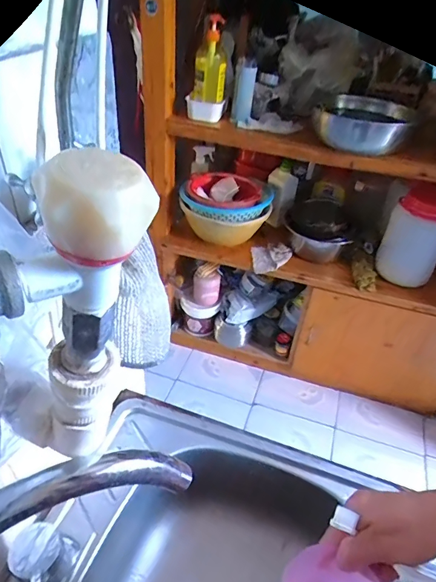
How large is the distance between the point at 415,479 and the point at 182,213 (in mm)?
1115

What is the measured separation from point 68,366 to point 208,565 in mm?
494

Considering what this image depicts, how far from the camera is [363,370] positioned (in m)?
1.395

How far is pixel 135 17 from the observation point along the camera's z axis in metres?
1.020

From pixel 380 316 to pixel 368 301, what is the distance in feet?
0.211

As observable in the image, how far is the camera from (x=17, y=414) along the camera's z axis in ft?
0.849

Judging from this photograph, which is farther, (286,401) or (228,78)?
(286,401)

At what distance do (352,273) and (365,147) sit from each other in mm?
395

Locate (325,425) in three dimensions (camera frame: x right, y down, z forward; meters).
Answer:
(0.364, 0.454, 1.369)

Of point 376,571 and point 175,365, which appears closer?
point 376,571

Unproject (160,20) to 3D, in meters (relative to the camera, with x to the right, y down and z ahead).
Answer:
(-0.138, -0.642, 0.962)

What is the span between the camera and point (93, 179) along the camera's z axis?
147mm

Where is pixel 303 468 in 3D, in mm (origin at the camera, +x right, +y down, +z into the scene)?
(114, 236, 538)

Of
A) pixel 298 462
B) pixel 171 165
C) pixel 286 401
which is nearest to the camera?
pixel 298 462

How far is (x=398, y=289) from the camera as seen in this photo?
118.5 cm

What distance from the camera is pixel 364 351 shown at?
52.57 inches

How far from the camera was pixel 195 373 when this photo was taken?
1494 millimetres

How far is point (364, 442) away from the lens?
133.0 centimetres

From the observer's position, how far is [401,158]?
38.73 inches

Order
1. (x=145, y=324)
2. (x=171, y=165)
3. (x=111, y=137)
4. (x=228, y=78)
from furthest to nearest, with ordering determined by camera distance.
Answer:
(x=171, y=165) → (x=228, y=78) → (x=111, y=137) → (x=145, y=324)

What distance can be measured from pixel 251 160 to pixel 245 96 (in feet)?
0.838

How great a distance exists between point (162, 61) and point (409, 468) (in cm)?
139.2

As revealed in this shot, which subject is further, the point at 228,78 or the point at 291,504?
the point at 228,78
